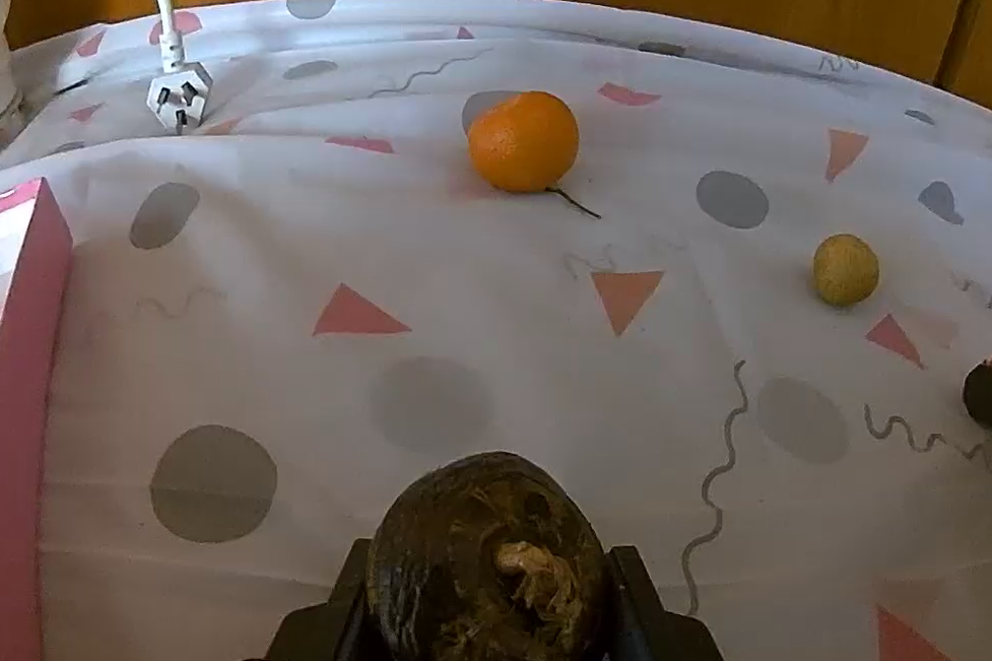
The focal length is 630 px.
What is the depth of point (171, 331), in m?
0.159
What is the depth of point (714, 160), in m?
0.240
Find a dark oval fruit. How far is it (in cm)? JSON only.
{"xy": [488, 579], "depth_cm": 9.1}
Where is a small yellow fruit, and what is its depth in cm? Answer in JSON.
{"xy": [844, 263], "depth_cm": 18.7}
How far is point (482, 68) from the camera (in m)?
0.290
